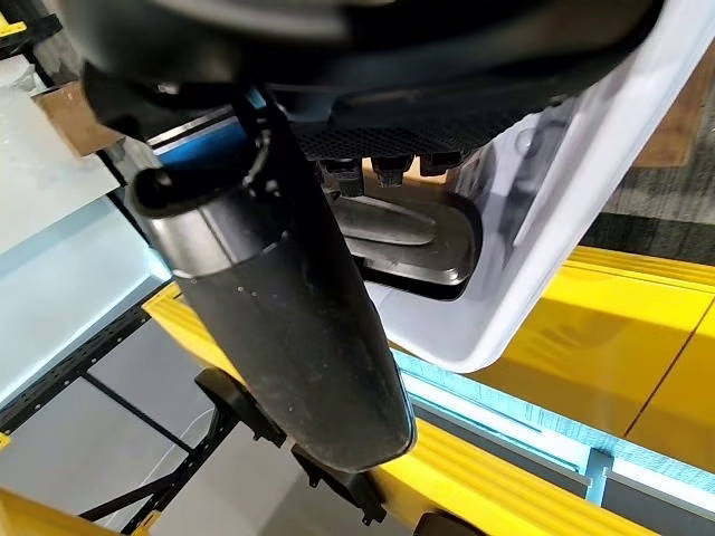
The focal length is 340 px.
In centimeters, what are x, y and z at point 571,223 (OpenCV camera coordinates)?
(14.5, -3.6, 23.0)

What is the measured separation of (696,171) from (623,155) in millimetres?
567

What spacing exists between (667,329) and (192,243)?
74.7 cm

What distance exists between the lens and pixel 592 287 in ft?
1.942

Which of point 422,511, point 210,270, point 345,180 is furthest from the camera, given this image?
point 422,511

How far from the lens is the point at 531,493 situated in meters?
0.342

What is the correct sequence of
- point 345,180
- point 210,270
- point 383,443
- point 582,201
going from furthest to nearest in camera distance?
point 582,201 → point 345,180 → point 383,443 → point 210,270

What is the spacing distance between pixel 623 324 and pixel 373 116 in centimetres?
72.0

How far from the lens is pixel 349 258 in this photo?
2.58 inches

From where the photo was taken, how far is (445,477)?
389mm

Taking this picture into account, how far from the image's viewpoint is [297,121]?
0.065 metres

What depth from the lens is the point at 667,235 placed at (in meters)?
0.635

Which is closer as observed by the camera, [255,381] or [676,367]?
[255,381]

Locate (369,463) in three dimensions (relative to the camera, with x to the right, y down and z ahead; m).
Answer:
(0.003, 0.043, 0.079)

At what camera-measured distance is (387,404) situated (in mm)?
73

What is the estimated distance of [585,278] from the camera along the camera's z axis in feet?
1.934

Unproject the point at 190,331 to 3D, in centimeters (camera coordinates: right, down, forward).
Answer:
(-33.5, 10.9, 68.3)

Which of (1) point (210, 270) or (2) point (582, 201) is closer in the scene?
(1) point (210, 270)

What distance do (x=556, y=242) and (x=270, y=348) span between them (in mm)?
247

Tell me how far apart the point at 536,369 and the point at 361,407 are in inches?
32.76

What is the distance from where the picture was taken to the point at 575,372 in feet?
2.348

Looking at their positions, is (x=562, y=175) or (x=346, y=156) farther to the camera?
(x=562, y=175)

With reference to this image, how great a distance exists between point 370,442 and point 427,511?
1.802 ft
